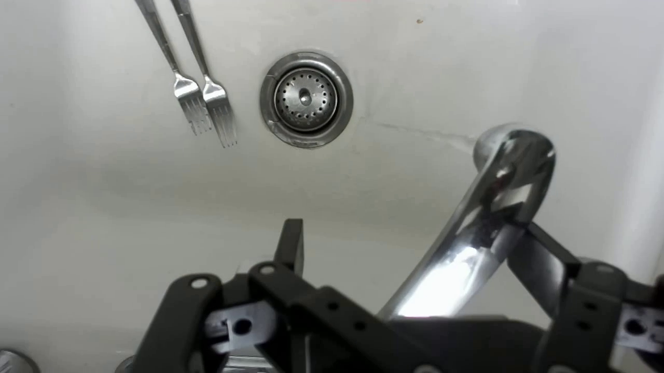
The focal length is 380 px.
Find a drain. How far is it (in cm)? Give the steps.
Pixel: (305, 89)
Endpoints: (306, 52), (306, 147)
Size in pixels = 147 - 52 = 95 px
Physical size ≈ 11.3 cm
Distance from the camera = focal length × physical size / size in pixels = 380 × 11.3 / 95 = 45.2 cm
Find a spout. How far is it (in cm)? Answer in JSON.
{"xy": [480, 234], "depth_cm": 14.4}
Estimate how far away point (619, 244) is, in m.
0.468
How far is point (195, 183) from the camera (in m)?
0.467
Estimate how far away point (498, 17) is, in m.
0.460
